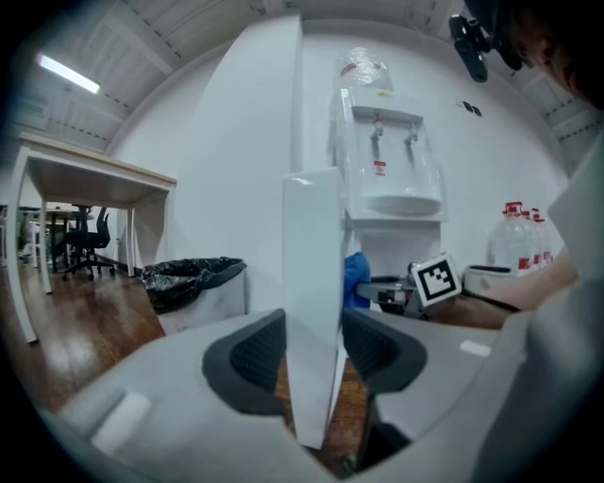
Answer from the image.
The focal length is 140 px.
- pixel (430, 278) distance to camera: 7.0in
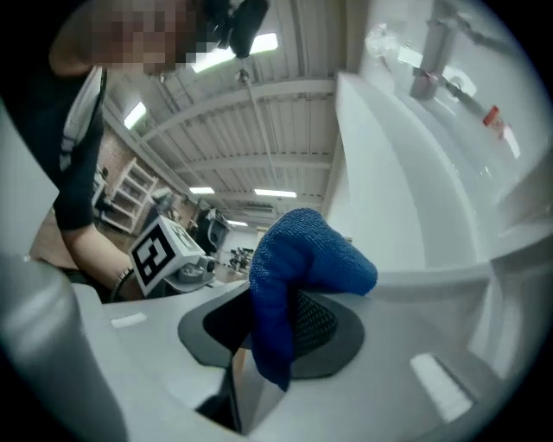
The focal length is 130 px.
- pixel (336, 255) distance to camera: 3.3in
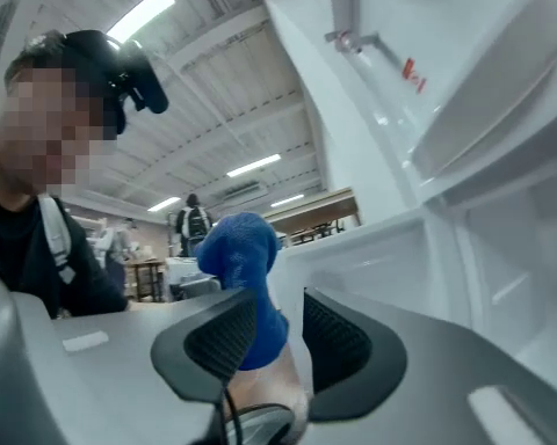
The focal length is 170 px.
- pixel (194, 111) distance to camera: 89.8in
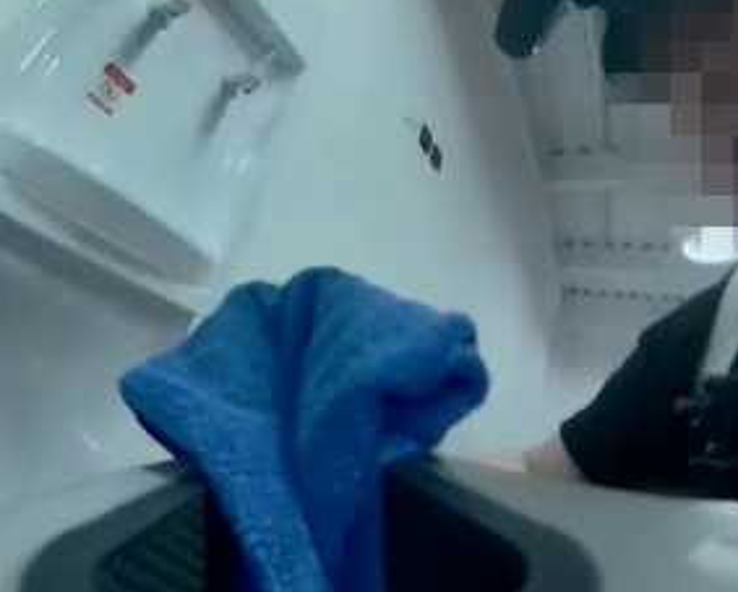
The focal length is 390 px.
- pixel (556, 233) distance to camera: 149.0in
